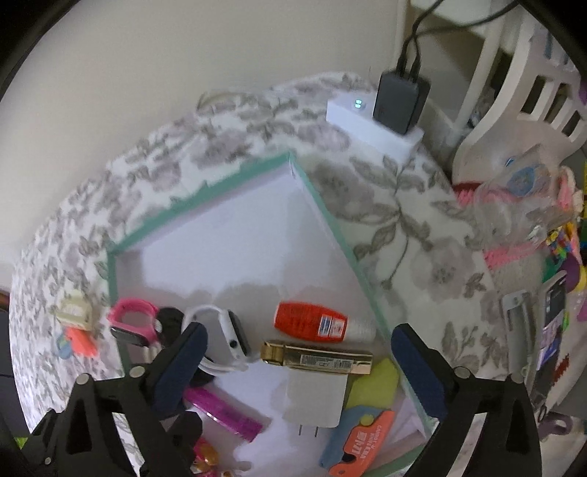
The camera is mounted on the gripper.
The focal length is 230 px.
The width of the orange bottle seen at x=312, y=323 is 2.5 cm.
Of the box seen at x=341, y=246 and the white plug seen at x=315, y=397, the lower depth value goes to the white plug.
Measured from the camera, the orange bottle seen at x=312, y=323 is 15.6 cm away.
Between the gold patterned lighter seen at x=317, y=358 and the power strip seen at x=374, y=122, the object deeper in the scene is the power strip.
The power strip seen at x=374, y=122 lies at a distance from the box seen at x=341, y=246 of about 15.2 cm.
